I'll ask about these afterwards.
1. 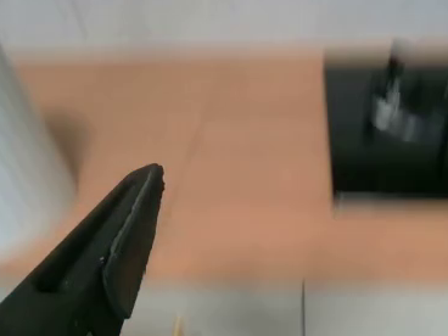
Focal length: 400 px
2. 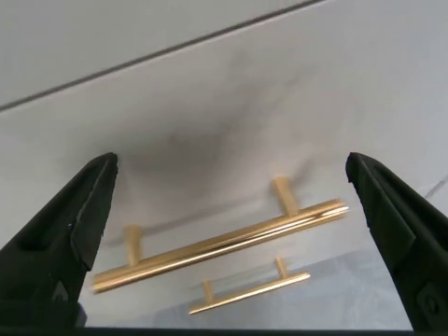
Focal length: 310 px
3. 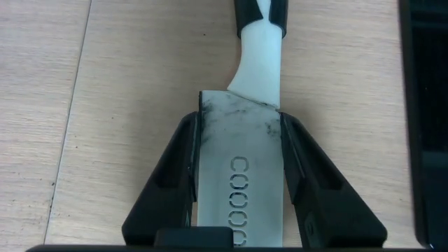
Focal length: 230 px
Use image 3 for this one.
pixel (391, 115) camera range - 15.0 cm
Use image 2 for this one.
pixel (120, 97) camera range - 13.3 cm
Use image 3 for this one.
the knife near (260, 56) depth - 12.6 cm
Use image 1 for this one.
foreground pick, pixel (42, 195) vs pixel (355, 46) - pixel (42, 195)
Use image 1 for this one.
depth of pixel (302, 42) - 77.6 cm
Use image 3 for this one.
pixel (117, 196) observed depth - 13.6 cm
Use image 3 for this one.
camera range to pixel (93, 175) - 13.8 cm
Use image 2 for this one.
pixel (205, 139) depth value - 17.1 cm
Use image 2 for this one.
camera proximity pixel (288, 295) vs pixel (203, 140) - pixel (203, 140)
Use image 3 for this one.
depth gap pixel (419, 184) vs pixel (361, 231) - 7.7 cm
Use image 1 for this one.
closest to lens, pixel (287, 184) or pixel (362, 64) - pixel (287, 184)
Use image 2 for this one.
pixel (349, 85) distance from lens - 16.2 cm
